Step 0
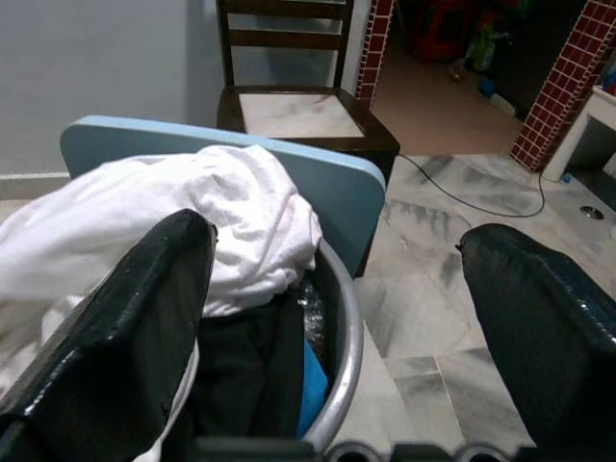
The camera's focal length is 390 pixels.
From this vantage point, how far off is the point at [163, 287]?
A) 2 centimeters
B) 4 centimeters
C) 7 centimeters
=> C
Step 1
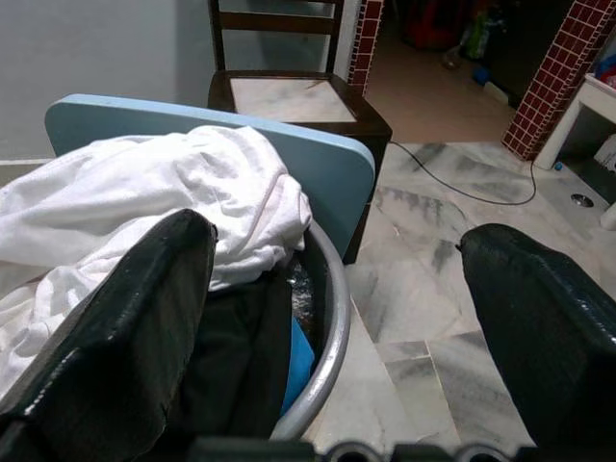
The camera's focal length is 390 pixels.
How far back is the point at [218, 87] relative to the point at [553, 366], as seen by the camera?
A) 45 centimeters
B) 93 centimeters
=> B
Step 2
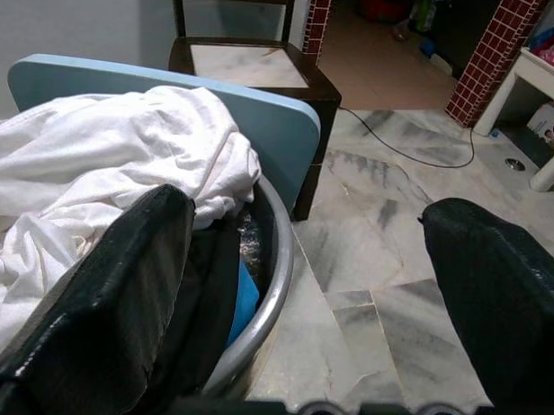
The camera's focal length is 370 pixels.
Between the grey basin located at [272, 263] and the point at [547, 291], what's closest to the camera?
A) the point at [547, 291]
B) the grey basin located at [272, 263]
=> A
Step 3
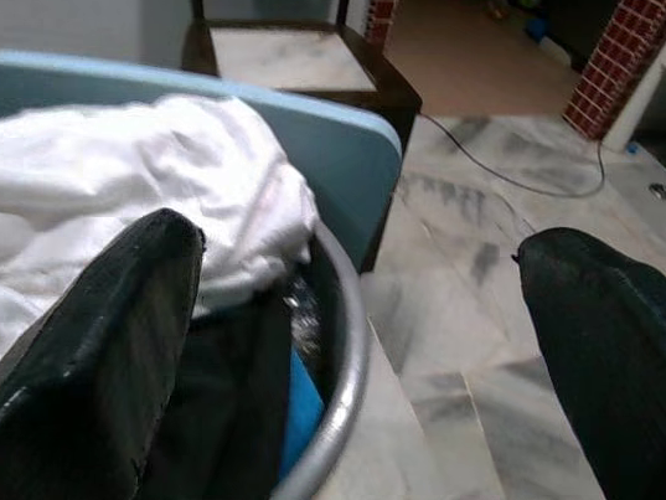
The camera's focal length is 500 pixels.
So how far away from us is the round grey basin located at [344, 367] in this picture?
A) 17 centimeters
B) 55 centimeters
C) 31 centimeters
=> C
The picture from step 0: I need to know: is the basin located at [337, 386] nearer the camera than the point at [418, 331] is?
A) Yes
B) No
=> A
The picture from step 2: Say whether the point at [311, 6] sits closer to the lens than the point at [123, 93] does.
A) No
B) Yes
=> A
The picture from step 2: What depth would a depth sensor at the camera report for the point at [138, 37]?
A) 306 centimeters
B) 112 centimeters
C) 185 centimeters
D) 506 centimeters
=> B
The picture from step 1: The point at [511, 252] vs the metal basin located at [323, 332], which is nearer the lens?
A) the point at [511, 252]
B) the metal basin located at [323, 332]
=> A
